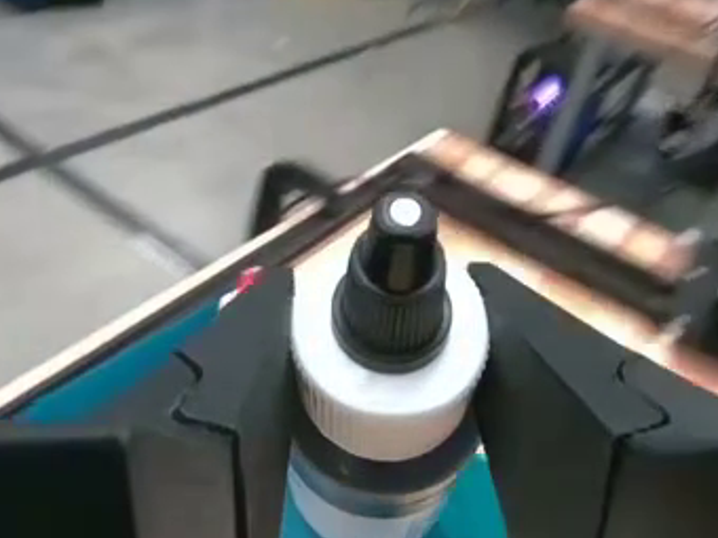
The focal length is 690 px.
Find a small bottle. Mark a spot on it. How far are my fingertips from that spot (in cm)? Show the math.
Where the fingertips would meet: at (389, 303), depth ≈ 11.0 cm
Small bottle: at (389, 319), depth ≈ 8.0 cm
Ahead = object depth - fingertip depth = 8.0 - 11.0 = -3.0 cm
Right of the fingertips ≈ -0.3 cm
Down from the fingertips ≈ -0.3 cm
Total distance = √(ahead² + right² + down²) = √((-3.0)² + (-0.3)² + (-0.3)²) = 3.0 cm
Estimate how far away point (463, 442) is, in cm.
9.6
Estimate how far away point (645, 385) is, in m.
0.066
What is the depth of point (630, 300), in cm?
67.4
